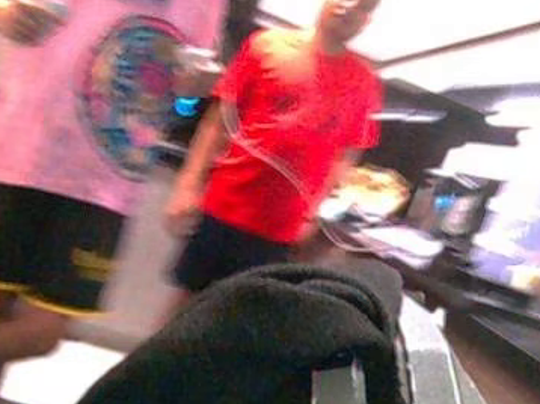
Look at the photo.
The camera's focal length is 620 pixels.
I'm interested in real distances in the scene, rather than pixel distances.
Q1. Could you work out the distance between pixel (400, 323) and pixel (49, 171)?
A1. roughly 1208mm

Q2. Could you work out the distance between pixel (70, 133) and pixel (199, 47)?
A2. roughly 319mm

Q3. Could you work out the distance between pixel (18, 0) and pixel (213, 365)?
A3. roughly 1151mm

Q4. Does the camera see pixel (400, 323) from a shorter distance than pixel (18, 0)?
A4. yep

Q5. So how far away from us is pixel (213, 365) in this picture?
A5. roughly 84mm

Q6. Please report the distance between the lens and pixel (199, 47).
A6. roughly 1293mm

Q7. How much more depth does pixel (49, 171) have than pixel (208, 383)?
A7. roughly 1121mm

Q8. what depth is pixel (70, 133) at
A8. roughly 1207mm

